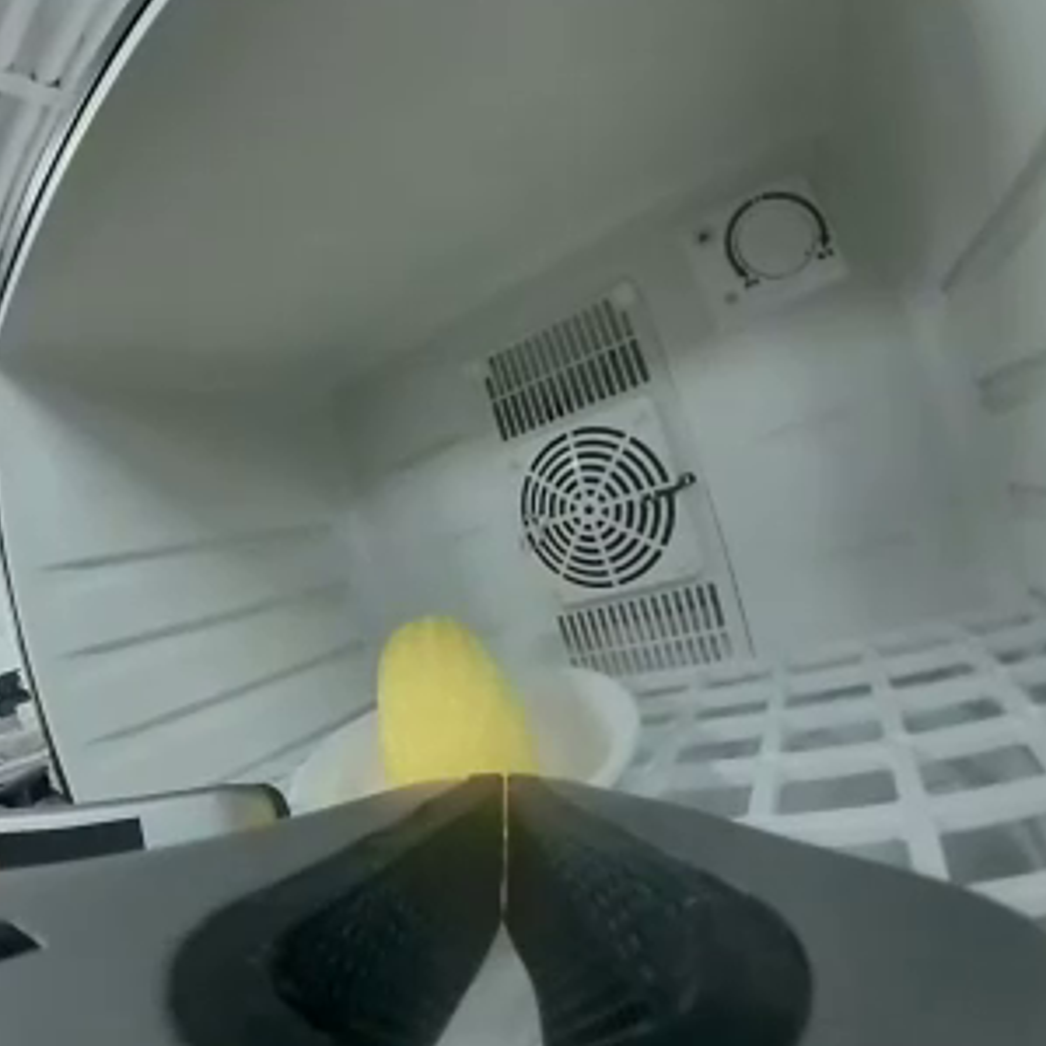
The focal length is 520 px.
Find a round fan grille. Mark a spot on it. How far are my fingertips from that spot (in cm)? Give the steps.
Where the fingertips would meet: at (474, 762), depth: about 10.7 cm
Round fan grille: at (606, 502), depth: about 25.7 cm
Forward = object depth - fingertip depth = 25.7 - 10.7 = 15.0 cm
Right of the fingertips: about 5.6 cm
Down from the fingertips: about -5.9 cm
Total distance = sqrt(forward^2 + right^2 + down^2) = sqrt(15.0^2 + 5.6^2 + (-5.9)^2) = 17.1 cm
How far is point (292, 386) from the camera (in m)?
0.315
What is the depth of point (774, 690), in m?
0.176
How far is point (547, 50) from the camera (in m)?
0.132
